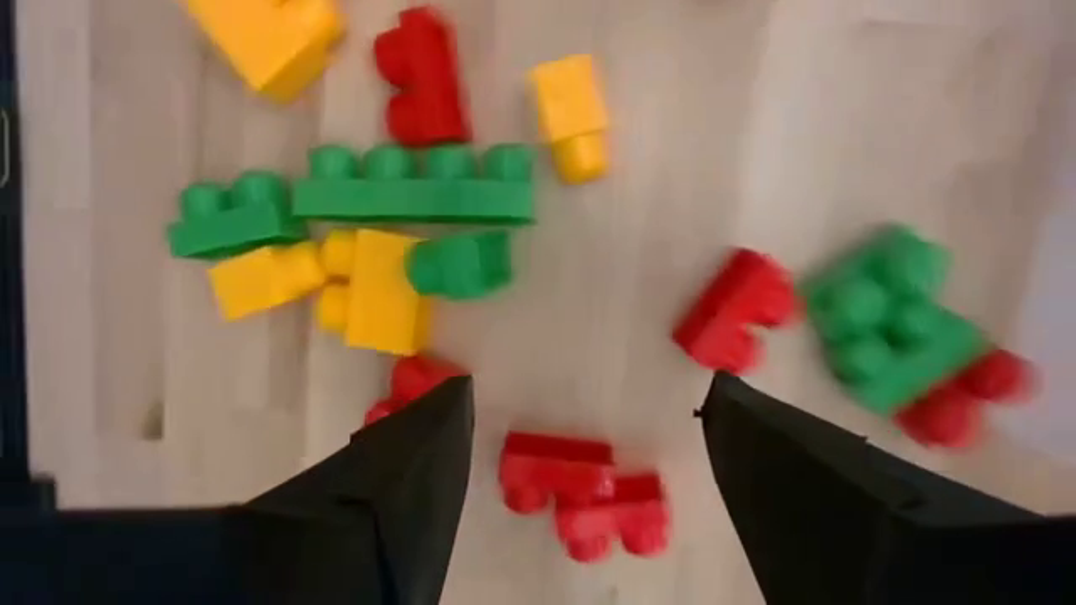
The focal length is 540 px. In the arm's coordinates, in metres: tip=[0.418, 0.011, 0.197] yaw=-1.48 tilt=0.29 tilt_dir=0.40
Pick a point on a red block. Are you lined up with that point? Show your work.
Red block: at (580, 489)
Spot straight below the gripper: (589, 306)
Offset right in the image ≈ -0.004 m
Offset up in the image ≈ -0.096 m
Image right, in the arm's axes = (cos(yaw), sin(yaw)) = (cos(-1.48), sin(-1.48)) = (0.091, -0.996)
Image up, in the arm's axes = (-sin(yaw), cos(yaw)) = (0.996, 0.091)
Move = offset right * image right + offset up * image up = -0.004 * (0.091, -0.996) + (-0.096) * (0.996, 0.091) = (-0.096, -0.005) m
Goal = tip + move = (0.418, 0.011) + (-0.096, -0.005) = (0.322, 0.006) m
Distance to move = sqrt((-0.096)^2 + (-0.005)^2) = 0.096 m
Lined up (within 0.02 m)? 0.096 >= 0.02, so no
